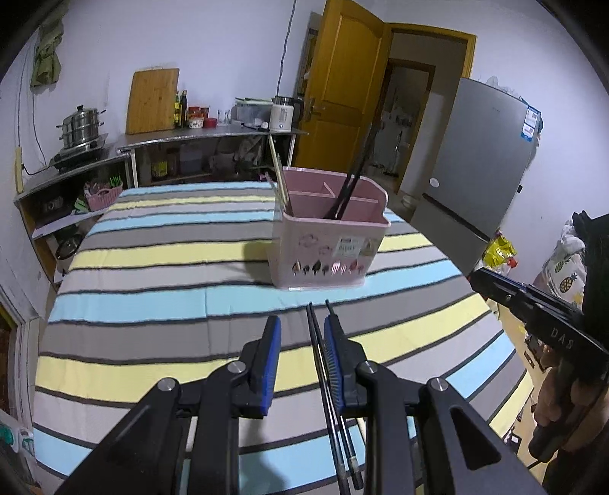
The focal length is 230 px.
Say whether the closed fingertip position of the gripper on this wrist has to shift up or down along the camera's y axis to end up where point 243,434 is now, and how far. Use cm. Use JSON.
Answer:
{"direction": "down", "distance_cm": 12.2}

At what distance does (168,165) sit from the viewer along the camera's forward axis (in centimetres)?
125.8

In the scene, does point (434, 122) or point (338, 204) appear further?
point (434, 122)

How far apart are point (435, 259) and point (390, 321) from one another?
22.8 centimetres

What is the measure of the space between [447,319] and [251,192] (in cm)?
51.0

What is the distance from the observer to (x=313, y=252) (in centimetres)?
29.3

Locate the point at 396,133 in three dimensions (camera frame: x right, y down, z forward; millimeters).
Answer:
(1680, -2257, 3429)

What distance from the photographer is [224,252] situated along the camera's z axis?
352 millimetres

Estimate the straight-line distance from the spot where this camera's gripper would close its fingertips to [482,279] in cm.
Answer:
14.8

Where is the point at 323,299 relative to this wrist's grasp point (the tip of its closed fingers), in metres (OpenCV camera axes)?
(0.030, 0.016, 0.187)

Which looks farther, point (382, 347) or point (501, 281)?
point (382, 347)

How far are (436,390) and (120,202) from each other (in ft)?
2.079

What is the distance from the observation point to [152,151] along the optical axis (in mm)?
1128

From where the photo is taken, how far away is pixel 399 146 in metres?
3.499

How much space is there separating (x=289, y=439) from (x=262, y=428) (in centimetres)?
2.7

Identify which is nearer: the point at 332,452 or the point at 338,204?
the point at 332,452

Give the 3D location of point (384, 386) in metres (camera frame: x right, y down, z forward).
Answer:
(0.028, 0.041, 0.067)

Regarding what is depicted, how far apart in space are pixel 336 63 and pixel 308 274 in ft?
5.700

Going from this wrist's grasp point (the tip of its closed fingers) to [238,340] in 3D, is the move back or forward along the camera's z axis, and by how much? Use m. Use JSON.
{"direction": "forward", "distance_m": 0.115}

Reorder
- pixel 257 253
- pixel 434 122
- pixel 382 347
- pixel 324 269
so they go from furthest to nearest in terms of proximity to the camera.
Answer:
1. pixel 434 122
2. pixel 257 253
3. pixel 324 269
4. pixel 382 347

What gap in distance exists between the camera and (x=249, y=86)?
133.2 centimetres

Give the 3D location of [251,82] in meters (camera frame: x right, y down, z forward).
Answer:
(-0.364, -1.311, 1.320)

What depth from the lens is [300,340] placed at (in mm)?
261

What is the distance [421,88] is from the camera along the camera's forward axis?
2.340 meters

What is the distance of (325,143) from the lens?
5.526 ft

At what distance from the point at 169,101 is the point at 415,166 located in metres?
2.877

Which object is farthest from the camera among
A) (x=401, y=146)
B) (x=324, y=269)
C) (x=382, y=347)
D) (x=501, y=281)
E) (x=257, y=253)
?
(x=401, y=146)
